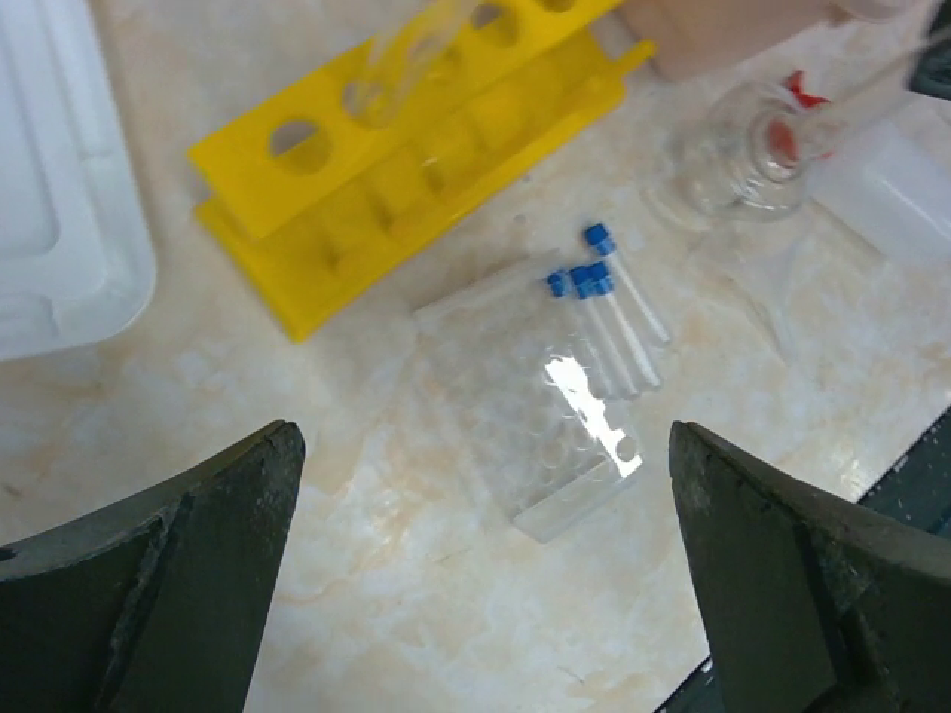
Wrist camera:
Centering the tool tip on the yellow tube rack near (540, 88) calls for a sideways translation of 3 cm to the right.
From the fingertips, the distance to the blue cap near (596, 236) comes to 24 cm.
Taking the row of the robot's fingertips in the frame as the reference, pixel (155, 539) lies below it.
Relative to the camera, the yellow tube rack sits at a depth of 35 cm.
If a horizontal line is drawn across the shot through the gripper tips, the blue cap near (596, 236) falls above it.
